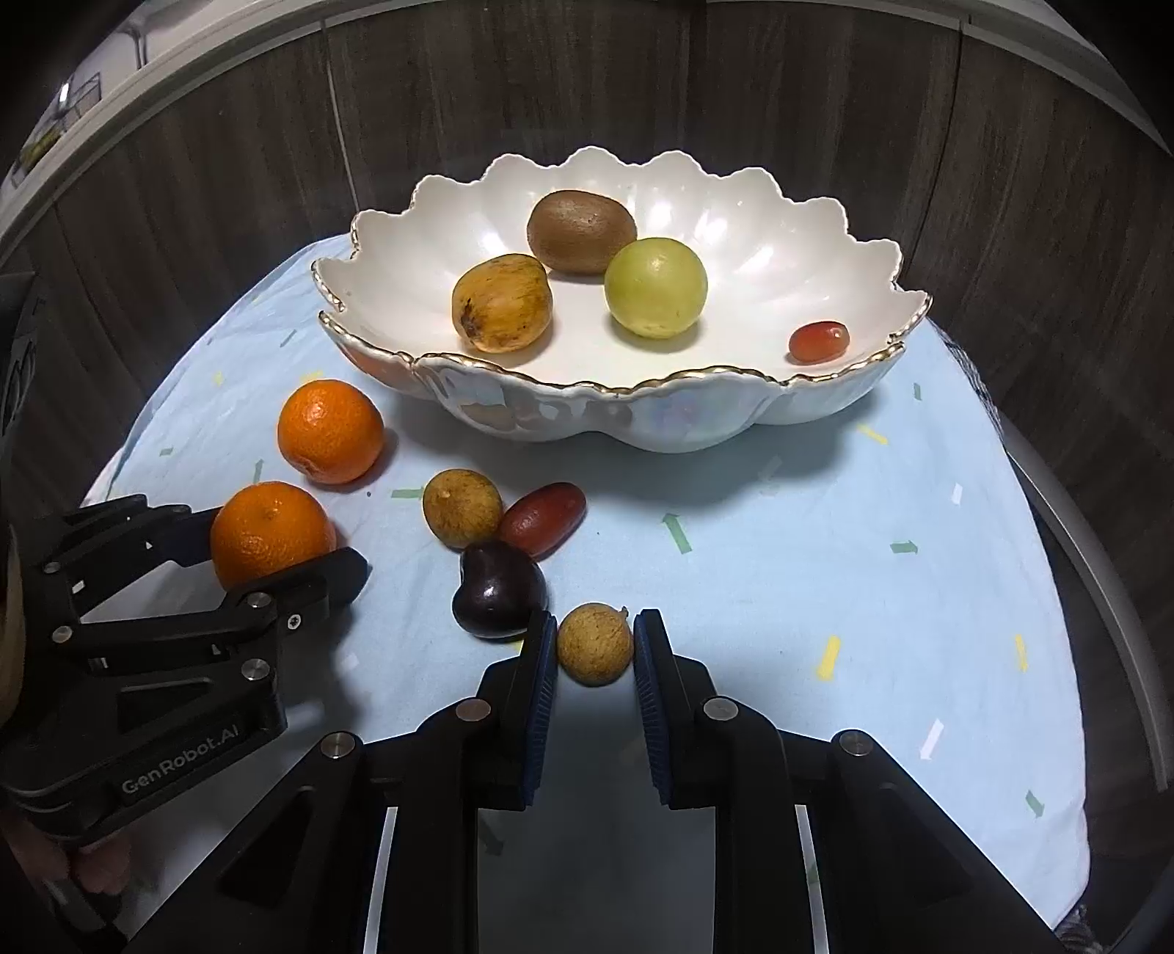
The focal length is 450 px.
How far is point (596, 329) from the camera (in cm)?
21.1
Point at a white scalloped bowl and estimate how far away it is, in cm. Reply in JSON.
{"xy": [771, 243], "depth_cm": 23.3}
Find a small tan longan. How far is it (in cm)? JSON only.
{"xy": [595, 644], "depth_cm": 11.1}
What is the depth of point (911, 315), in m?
0.13
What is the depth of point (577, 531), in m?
0.15
